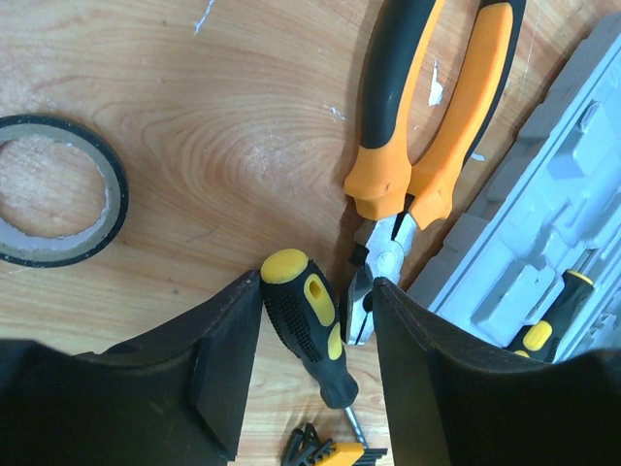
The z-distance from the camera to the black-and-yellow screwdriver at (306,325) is 0.14 m.
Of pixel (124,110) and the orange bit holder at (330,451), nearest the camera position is pixel (124,110).
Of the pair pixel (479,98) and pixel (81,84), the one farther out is pixel (479,98).
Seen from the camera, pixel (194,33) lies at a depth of 0.11 m.
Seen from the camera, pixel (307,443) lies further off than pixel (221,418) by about 0.09 m.
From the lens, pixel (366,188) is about 0.14 m away.
